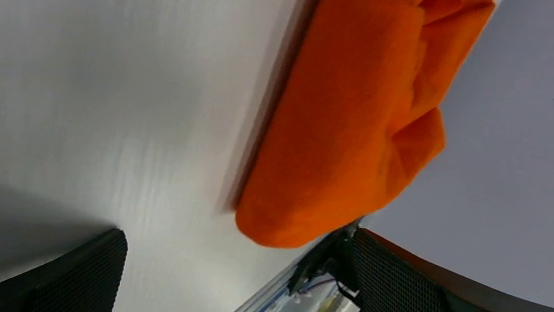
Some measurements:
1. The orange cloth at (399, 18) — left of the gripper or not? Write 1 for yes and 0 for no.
0
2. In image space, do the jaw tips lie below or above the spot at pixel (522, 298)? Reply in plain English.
The jaw tips appear above the spot at pixel (522, 298) in the 2D image.
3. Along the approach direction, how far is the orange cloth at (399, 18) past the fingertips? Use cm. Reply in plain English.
The orange cloth at (399, 18) lies ahead of the gripper tips, along the gripper axis, by 6.3 cm.
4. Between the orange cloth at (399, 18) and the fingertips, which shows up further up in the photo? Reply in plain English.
In the photo, the orange cloth at (399, 18) appears further up.
